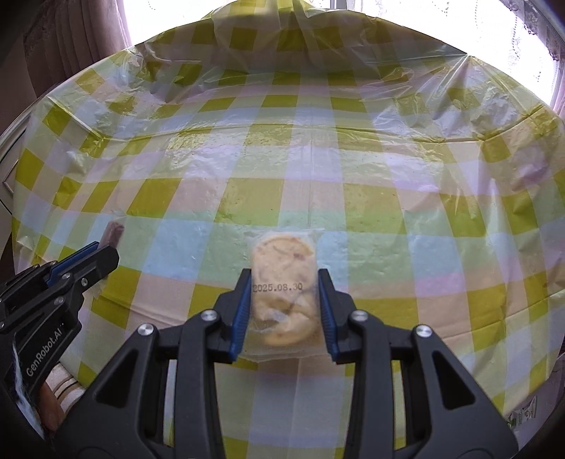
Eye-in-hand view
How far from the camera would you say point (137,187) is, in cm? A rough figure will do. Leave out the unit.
22
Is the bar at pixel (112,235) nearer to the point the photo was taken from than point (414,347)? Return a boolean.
False
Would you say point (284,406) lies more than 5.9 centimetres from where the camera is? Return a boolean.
True
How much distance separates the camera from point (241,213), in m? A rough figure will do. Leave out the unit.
0.18
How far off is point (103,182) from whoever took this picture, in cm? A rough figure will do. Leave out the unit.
23
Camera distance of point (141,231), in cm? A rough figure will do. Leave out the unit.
18
